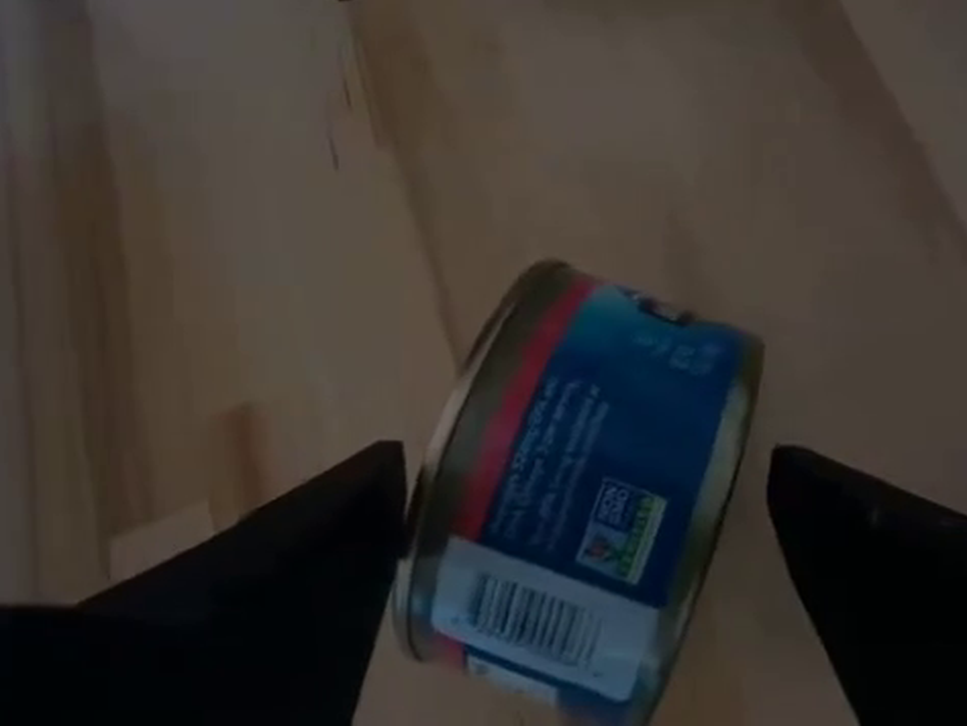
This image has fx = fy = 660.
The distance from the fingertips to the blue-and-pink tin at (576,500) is 0.01 meters.
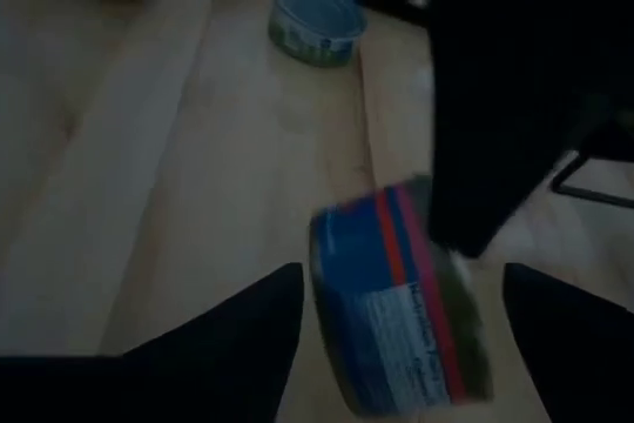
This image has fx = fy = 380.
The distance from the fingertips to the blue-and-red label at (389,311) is 0.01 meters.
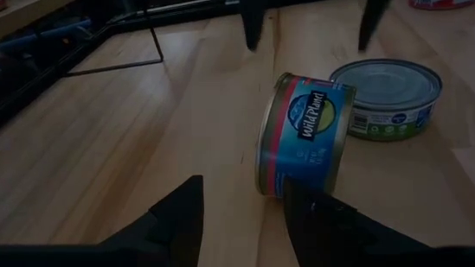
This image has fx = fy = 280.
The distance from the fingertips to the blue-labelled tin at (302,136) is 0.06 meters.
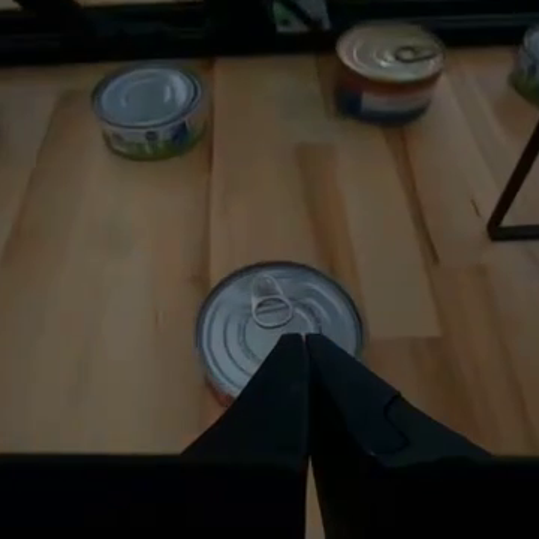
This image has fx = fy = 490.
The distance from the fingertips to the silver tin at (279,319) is 0.14 meters.
